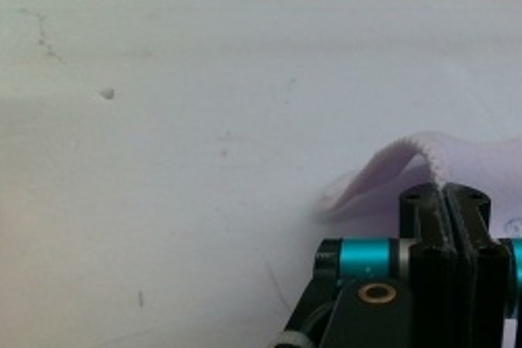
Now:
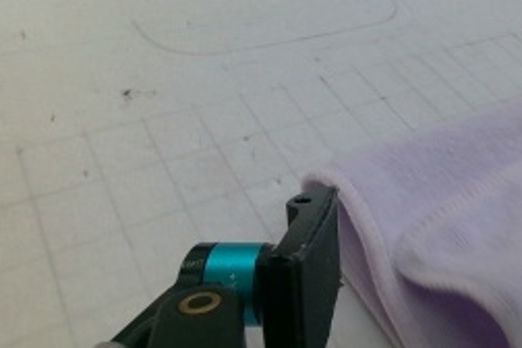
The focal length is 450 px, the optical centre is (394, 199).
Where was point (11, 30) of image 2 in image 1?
[127, 288]
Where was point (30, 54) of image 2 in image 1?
[146, 342]
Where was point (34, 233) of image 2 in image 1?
out of view
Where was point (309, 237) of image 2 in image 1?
on the gripper
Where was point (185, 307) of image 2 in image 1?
on the gripper
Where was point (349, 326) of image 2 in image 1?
out of view
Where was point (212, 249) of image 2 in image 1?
on the gripper
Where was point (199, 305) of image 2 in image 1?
on the gripper
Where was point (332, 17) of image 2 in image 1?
hidden
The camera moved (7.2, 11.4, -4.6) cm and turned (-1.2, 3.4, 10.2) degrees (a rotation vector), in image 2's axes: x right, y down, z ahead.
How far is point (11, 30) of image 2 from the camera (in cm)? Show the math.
Match in image 1: (127, 288)
Lens distortion: small
Corrected for the turn = (127, 288) rotated by (1.2, -3.4, -10.2) degrees = (111, 331)
Parallax in y = 331 - 30 = 301 px
Pixels from centre = 331 - 199 = 132 px
Depth = (focal length * move down - pixels from centre * move ahead) / parallax = (450 * 11.4 - 132 * (-4.6)) / 301 = (5130 - (-607.2)) / 301 = 5737.2 / 301 = 19.1 cm
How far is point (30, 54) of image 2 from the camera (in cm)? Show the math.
Match in image 1: (146, 342)
Lens distortion: small
Corrected for the turn = (146, 342) rotated by (1.2, -3.4, -10.2) degrees = (142, 381)
Parallax in y = 381 - 54 = 327 px
Pixels from centre = 381 - 199 = 182 px
Depth = (focal length * move down - pixels from centre * move ahead) / parallax = (450 * 11.4 - 182 * (-4.6)) / 327 = (5130 - (-837.2)) / 327 = 5967.2 / 327 = 18.2 cm
